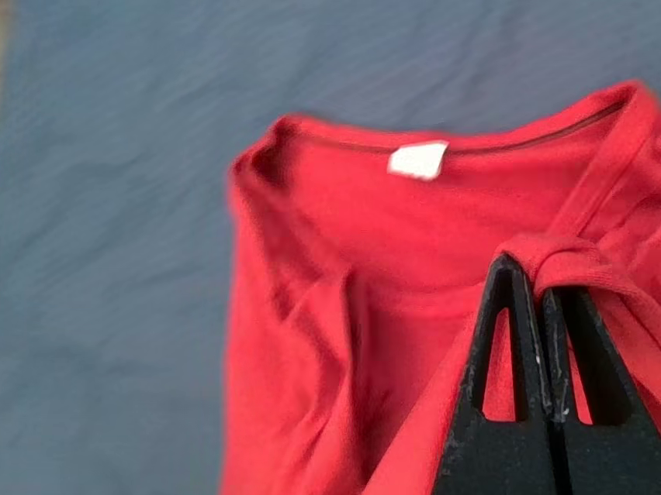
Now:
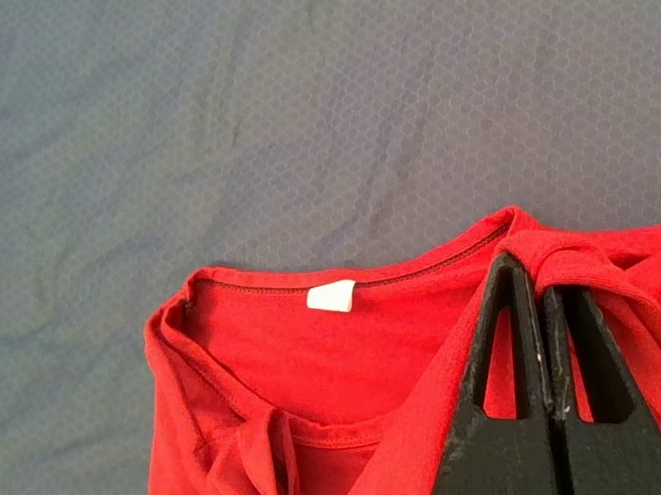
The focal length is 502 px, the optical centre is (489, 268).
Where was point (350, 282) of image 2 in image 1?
[441, 147]
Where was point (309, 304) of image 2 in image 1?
[394, 166]
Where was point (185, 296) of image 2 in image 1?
[268, 144]
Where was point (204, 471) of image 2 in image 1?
[281, 318]
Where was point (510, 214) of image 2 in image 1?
[625, 91]
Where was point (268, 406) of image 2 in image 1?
[345, 265]
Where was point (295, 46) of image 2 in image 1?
out of view
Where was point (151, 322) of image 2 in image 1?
[234, 167]
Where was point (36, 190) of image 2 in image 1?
[125, 16]
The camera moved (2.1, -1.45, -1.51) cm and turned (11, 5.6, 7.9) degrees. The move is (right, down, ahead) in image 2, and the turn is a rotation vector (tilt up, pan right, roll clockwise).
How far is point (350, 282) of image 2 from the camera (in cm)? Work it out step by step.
Match in image 1: (441, 147)
Lens distortion: small
With the camera's turn undone = (441, 147) rotated by (-11, -5.6, -7.9) degrees = (383, 255)
Disparity in x = 383 - 350 = 33 px
Pixels from centre = 383 - 489 = -106 px
Depth = (focal length * move right - pixels from centre * move ahead) / disparity = (502 * 2.1 - (-106) * (-1.51)) / 33 = (1054.2 - 160.06) / 33 = 894.14 / 33 = 27.1 cm
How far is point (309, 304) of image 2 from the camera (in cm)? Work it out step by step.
Match in image 1: (394, 166)
Lens distortion: small
With the camera's turn undone = (394, 166) rotated by (-11, -5.6, -7.9) degrees = (338, 280)
Disparity in x = 338 - 309 = 29 px
Pixels from centre = 338 - 489 = -151 px
Depth = (focal length * move right - pixels from centre * move ahead) / disparity = (502 * 2.1 - (-151) * (-1.51)) / 29 = (1054.2 - 228.01) / 29 = 826.19 / 29 = 28.5 cm
